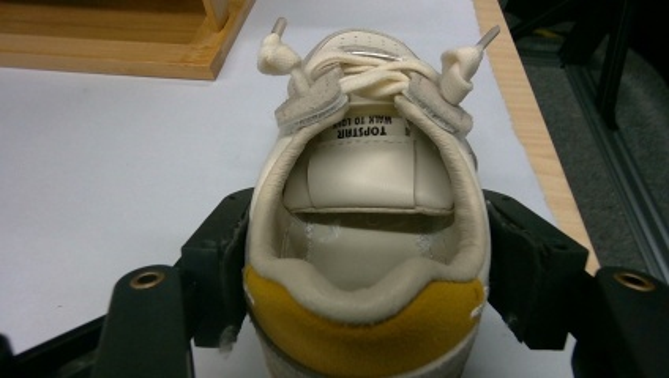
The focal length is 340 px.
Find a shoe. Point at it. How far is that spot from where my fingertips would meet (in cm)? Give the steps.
Where the fingertips would meet: pixel (361, 208), depth ≈ 11.2 cm
Shoe: pixel (365, 271), depth ≈ 8.2 cm
Forward = object depth - fingertip depth = 8.2 - 11.2 = -3.0 cm
Right of the fingertips ≈ -0.1 cm
Down from the fingertips ≈ 1.3 cm
Distance = sqrt(forward^2 + right^2 + down^2) = sqrt((-3.0)^2 + (-0.1)^2 + 1.3^2) = 3.3 cm
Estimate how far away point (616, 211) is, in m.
0.941
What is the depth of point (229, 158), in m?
0.160
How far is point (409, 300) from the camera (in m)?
0.060
